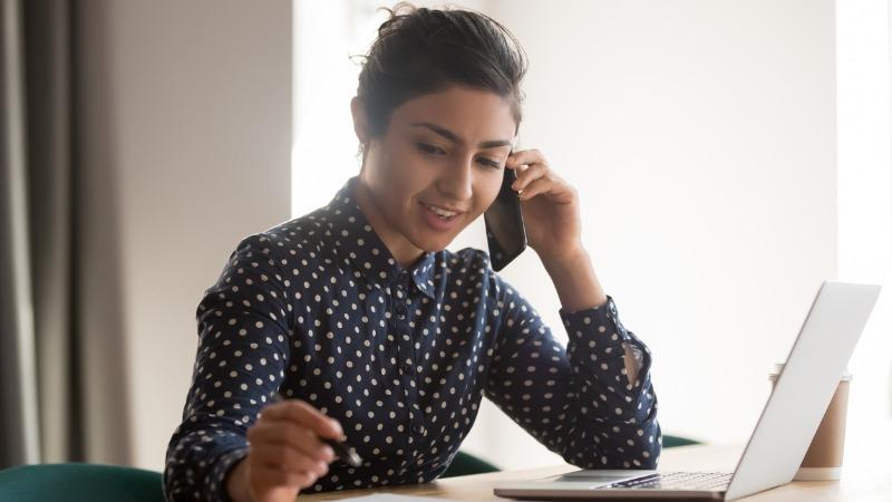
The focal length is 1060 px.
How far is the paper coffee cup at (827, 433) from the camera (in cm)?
132.3
